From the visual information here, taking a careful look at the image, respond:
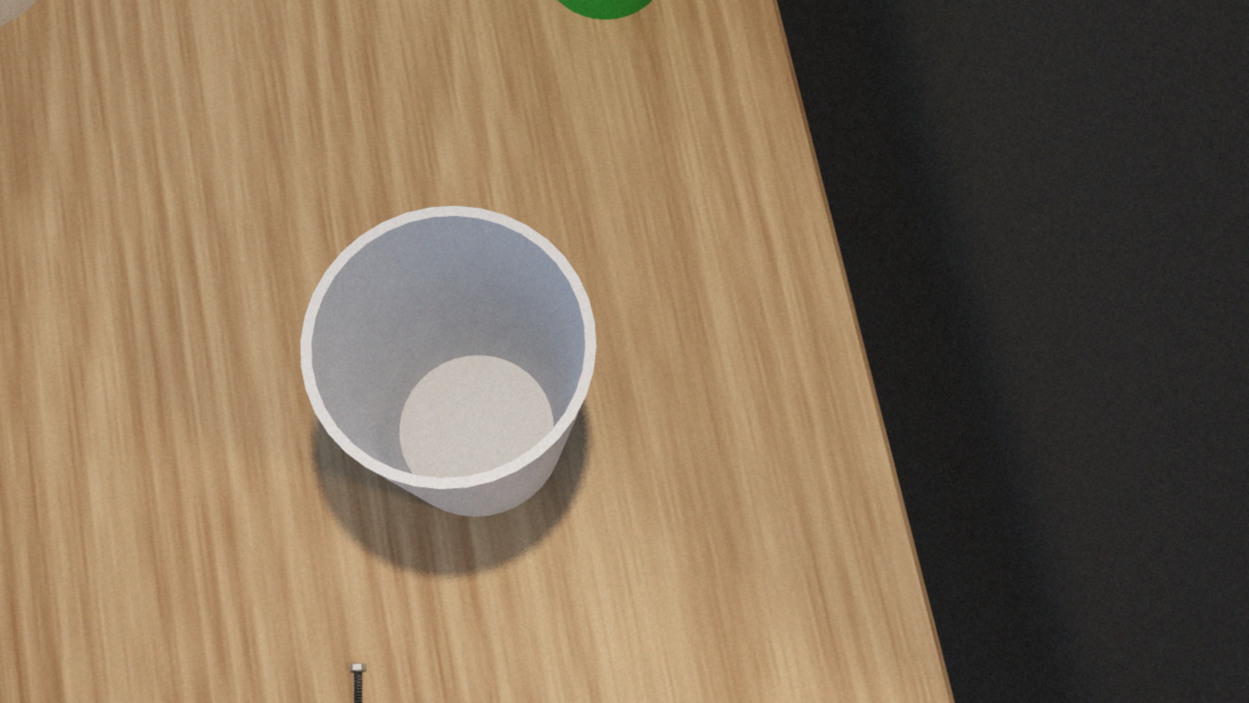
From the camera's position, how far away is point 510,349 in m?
0.560

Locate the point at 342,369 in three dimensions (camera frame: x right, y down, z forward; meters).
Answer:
(-0.083, 0.005, 0.498)

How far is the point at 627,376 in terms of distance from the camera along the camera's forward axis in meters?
0.574

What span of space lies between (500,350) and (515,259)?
0.074 metres

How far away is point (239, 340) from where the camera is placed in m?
0.577

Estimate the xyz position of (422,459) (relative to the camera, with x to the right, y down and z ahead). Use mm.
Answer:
(-67, 36, 561)

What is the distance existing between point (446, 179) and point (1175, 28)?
28.7cm

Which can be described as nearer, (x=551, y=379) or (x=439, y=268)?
(x=439, y=268)

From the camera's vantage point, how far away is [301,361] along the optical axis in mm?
468

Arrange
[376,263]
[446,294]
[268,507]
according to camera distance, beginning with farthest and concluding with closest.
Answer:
[268,507] → [446,294] → [376,263]

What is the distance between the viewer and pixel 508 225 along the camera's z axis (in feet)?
1.573

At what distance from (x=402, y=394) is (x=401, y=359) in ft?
0.065

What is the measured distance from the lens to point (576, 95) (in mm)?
603

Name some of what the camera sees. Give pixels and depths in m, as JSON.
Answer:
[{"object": "cup", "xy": [450, 356], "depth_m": 0.568}]

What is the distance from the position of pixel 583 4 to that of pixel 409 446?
17.0 centimetres

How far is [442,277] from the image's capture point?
1.691 ft

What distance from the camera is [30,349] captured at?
575 millimetres

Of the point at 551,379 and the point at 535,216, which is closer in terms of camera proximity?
the point at 551,379
